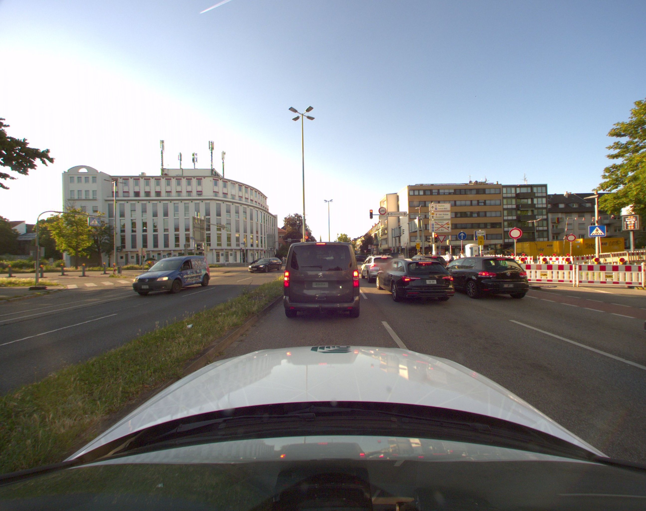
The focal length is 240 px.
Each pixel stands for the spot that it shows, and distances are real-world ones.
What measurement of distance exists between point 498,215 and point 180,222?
253ft

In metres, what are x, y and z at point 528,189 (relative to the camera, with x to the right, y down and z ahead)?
(50.30, -15.85, 60.50)

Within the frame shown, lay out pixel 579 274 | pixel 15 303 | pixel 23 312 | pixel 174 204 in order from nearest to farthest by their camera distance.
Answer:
1. pixel 23 312
2. pixel 15 303
3. pixel 579 274
4. pixel 174 204

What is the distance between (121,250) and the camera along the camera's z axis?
174ft

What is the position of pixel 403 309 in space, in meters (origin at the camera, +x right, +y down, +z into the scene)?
(2.18, 1.57, 6.96)

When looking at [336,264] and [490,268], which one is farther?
[490,268]

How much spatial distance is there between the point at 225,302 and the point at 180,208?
193ft

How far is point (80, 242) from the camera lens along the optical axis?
1483 inches

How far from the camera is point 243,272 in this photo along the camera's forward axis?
84.3 feet

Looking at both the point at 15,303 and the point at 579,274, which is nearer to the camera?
the point at 15,303

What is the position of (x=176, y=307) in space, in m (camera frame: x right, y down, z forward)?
(-4.85, 1.70, 7.77)

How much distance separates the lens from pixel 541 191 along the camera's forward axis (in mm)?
60288

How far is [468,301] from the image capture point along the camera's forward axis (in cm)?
781

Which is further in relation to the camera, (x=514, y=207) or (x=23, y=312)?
(x=514, y=207)

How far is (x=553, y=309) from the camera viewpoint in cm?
655

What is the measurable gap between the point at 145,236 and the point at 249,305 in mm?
64357

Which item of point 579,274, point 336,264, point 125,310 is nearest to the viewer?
point 336,264

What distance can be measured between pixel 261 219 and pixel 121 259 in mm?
34315

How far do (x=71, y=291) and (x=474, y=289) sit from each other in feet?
76.6

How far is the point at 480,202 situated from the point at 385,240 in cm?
2605

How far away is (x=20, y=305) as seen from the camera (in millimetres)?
10743

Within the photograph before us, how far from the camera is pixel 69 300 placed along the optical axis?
444 inches

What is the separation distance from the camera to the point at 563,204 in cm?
6203
